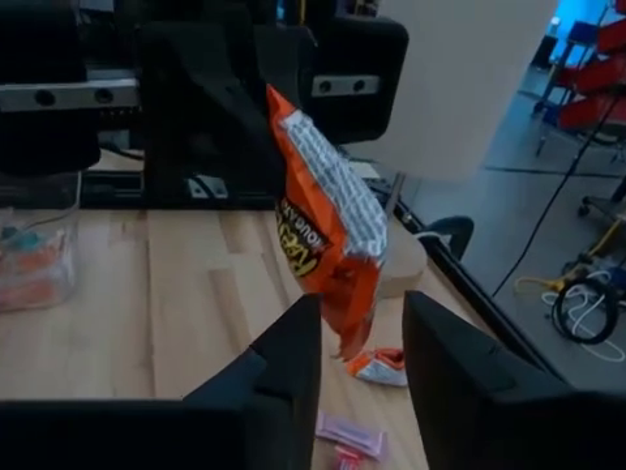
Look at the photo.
The picture puts the spot at (537, 161) at a depth of 3797 mm.
How much farther the spot at (365, 404) is than the spot at (158, 67) from the camera: 233 mm.
Of the spot at (112, 94) and the spot at (613, 135), the one nearer the lens is the spot at (112, 94).
The range from the camera to the spot at (451, 393) is 72 mm.
A straight line from the spot at (613, 135) to the spot at (112, 94) would be 4429 mm long.
